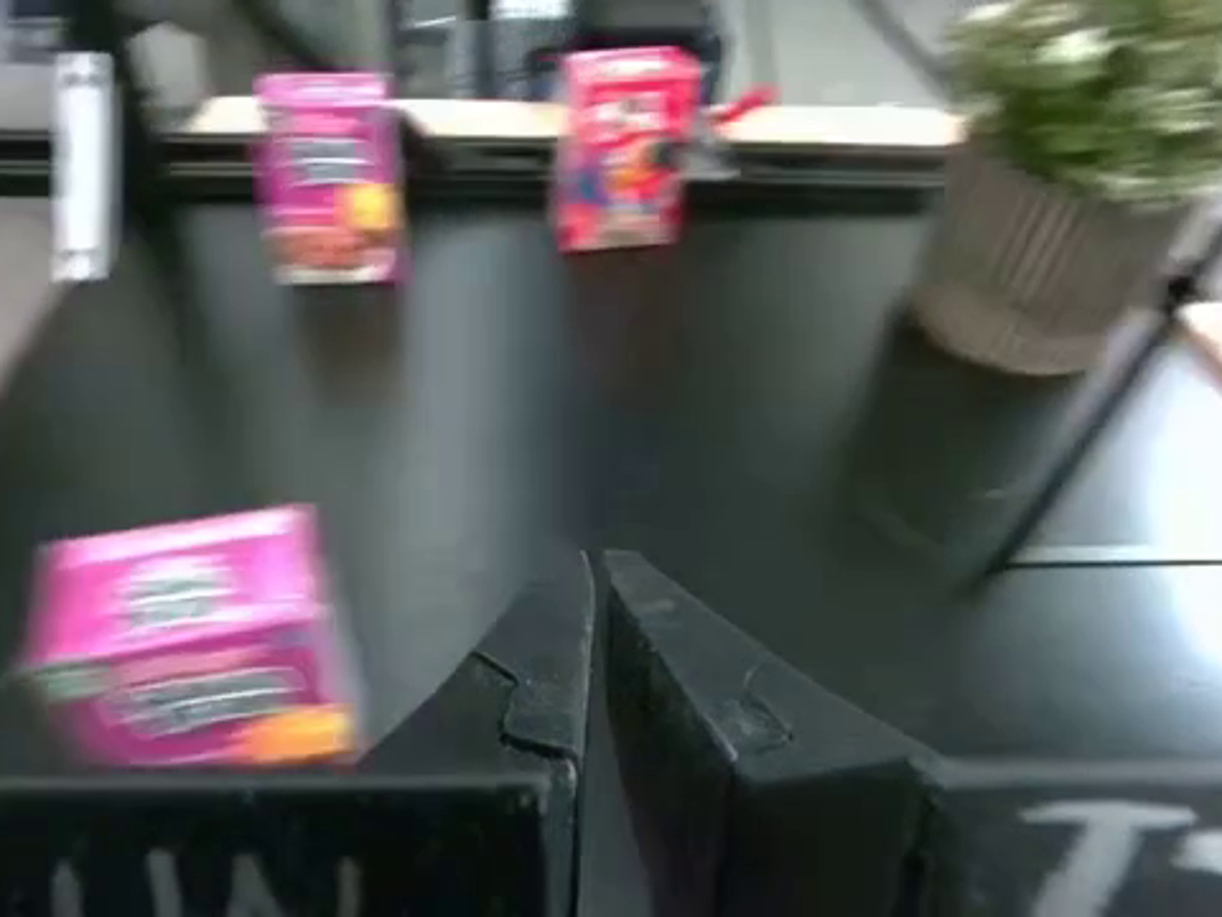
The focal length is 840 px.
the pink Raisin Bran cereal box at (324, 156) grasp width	8 cm
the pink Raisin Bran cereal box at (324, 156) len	12 cm
